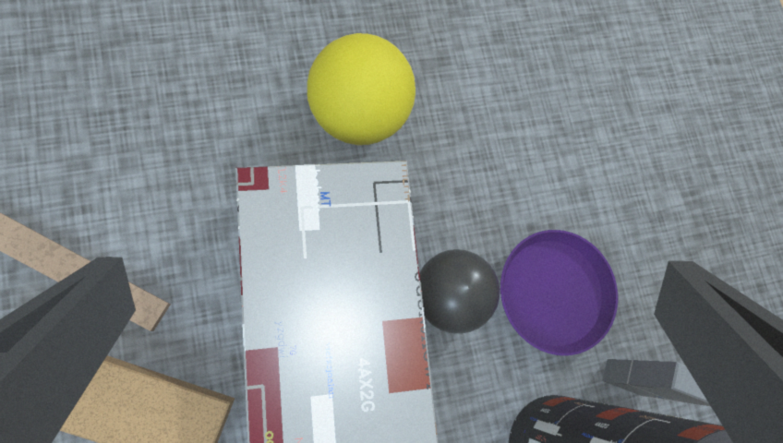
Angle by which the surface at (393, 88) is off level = 35°
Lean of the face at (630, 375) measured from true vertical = 0°
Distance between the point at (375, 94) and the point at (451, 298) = 10 centimeters
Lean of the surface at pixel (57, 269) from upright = 90°
